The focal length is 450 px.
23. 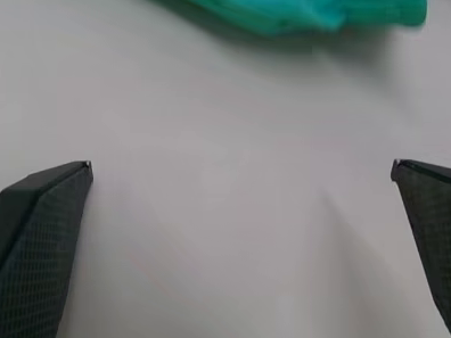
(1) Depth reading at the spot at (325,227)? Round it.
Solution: roughly 5 inches
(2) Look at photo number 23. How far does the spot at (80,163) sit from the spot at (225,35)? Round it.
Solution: roughly 3 inches
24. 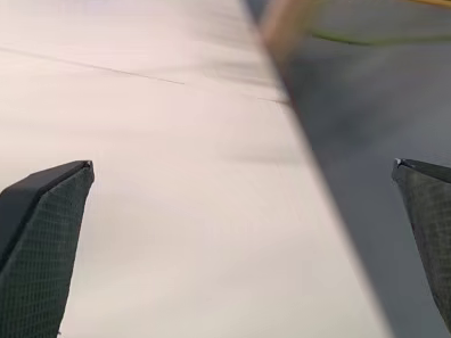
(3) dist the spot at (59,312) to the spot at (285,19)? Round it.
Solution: roughly 21 inches
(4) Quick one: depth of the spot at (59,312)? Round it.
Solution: roughly 3 inches
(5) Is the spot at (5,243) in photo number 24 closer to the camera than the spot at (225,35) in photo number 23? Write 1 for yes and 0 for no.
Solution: 1
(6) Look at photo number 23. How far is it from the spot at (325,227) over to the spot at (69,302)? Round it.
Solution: roughly 3 inches
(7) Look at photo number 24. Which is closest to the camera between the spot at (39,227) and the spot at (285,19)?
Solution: the spot at (39,227)
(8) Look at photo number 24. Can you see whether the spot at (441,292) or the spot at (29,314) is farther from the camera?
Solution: the spot at (441,292)
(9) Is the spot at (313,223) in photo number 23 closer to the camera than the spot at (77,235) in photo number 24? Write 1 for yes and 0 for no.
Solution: 0
